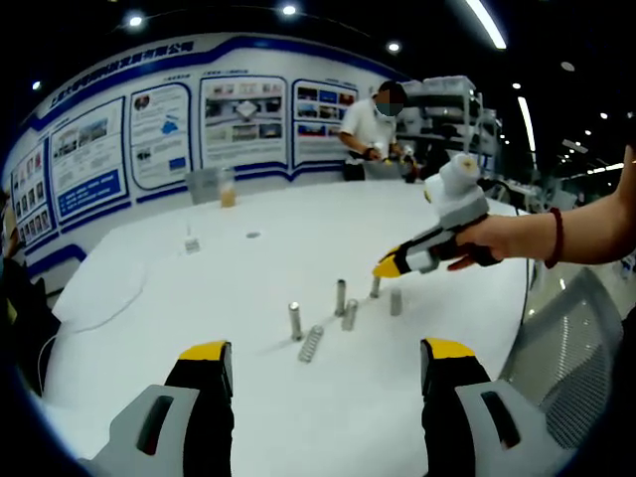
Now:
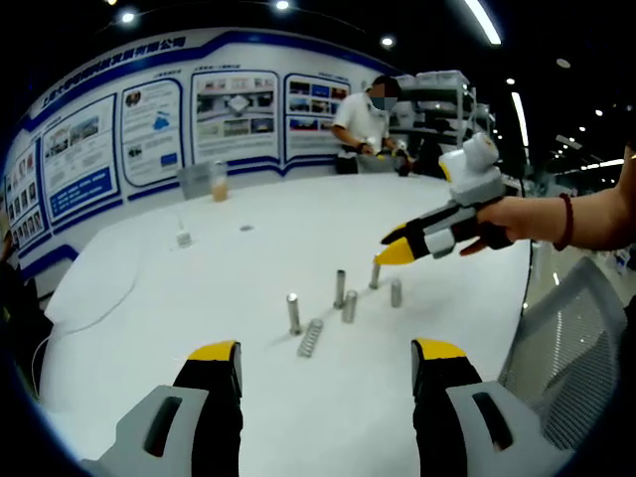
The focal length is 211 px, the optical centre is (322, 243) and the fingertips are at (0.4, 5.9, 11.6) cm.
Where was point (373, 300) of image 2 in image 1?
[373, 309]
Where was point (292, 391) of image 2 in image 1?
[291, 393]
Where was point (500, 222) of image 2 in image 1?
[482, 242]
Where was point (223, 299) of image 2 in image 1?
[227, 304]
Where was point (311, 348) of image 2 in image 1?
[311, 354]
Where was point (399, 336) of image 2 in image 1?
[398, 343]
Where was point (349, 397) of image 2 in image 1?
[346, 400]
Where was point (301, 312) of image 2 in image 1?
[302, 319]
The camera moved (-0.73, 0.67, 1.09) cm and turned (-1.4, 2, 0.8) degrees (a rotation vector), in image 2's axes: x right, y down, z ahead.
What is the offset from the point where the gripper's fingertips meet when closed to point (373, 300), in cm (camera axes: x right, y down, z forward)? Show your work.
Match in image 1: (373, 309)
Lens distortion: small
With the camera's turn undone = (373, 309) rotated by (1.4, -2, -0.8) degrees = (366, 302)
Parallax in x = 366 - 373 = -7 px, too small to triangulate
Depth by eye: about 29.8 cm
Right of the camera: about 7.4 cm
Down from the camera: about 8.5 cm
From the fingertips = (right, down, depth) - fingertips = (7.4, 8.5, 29.8) - (0.4, 5.9, 11.6) = (7.0, 2.6, 18.2) cm
Would the fingertips close on that exact spot? no
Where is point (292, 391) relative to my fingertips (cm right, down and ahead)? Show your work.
Match in image 1: (291, 393)
Lens distortion: too large to triangulate
Depth by eye: about 17.3 cm
Right of the camera: about -3.0 cm
Down from the camera: about 14.8 cm
From the fingertips = (right, down, depth) - fingertips = (-3.0, 14.8, 17.3) - (0.4, 5.9, 11.6) = (-3.4, 8.9, 5.7) cm
Would the fingertips close on that exact spot? no
